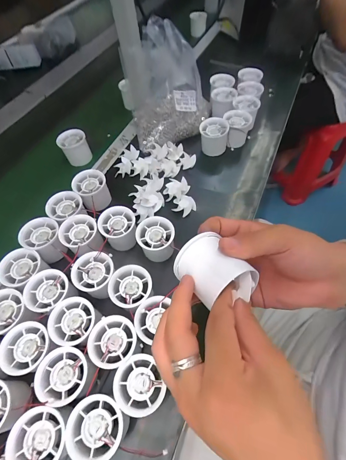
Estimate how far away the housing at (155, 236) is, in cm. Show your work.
Opposite edges: (156, 216), (156, 262)
Actual span ≈ 7.2 cm
Span in pixels = 262 − 216 = 46 px
Focal length ≈ 240 px
Distance from the camera = focal length × actual span / span in pixels = 240 × 7.2 / 46 = 37.6 cm
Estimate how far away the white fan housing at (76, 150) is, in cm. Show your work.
Opposite edges: (67, 130), (81, 166)
Actual span ≈ 8.1 cm
Span in pixels = √((81 − 67)² + (166 − 130)²) = 39 px
Distance from the camera = focal length × actual span / span in pixels = 240 × 8.1 / 39 = 49.8 cm
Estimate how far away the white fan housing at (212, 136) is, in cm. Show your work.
Opposite edges: (213, 117), (213, 157)
Actual span ≈ 8.2 cm
Span in pixels = 157 − 117 = 40 px
Distance from the camera = focal length × actual span / span in pixels = 240 × 8.2 / 40 = 49.2 cm
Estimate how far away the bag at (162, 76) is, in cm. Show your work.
Opposite edges: (151, 16), (177, 142)
Actual span ≈ 25.3 cm
Span in pixels = √((177 − 151)² + (142 − 16)²) = 129 px
Distance from the camera = focal length × actual span / span in pixels = 240 × 25.3 / 129 = 47.1 cm
